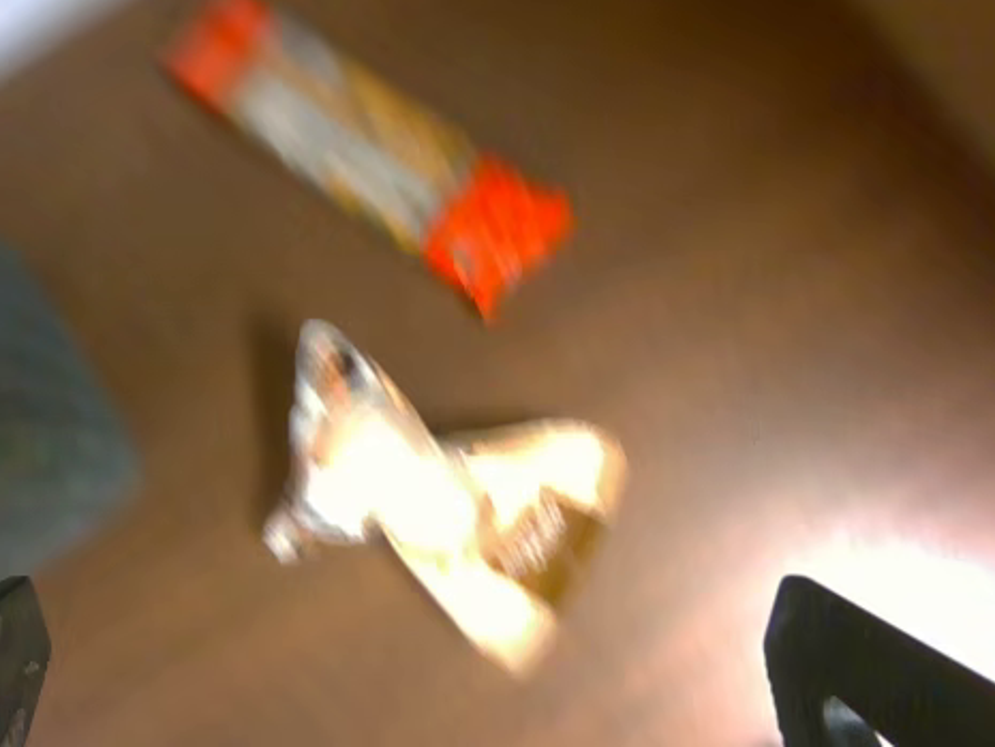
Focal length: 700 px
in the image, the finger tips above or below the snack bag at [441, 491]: below
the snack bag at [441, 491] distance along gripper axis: 27.3 cm
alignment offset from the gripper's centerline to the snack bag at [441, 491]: right: 1.5 cm / down: 17.2 cm
